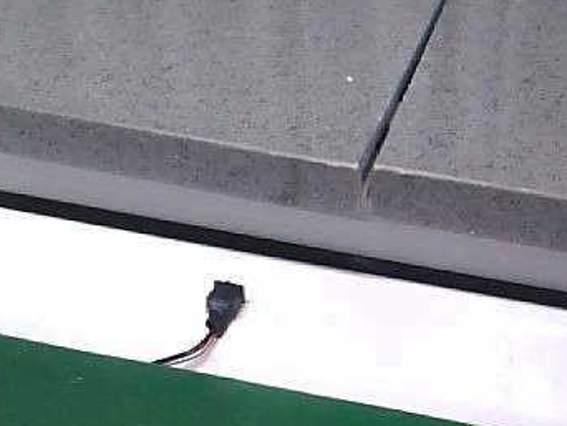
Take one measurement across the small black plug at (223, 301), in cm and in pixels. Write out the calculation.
Physical size: about 3.4 cm
Edge pixels: (210, 329), (233, 284)
Apparent size = sqrt((233 - 210)^2 + (329 - 284)^2) = 51 px
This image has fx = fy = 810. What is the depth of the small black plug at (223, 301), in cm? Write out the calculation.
Depth = focal length * physical size / apparent size = 810 * 3.4 / 51 = 54.0 cm
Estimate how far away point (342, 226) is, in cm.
56.0
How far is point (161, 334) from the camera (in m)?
0.528
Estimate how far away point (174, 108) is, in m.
0.549
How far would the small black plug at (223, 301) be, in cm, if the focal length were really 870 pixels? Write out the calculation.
Depth = focal length * physical size / apparent size = 870 * 3.4 / 51 = 58.0 cm
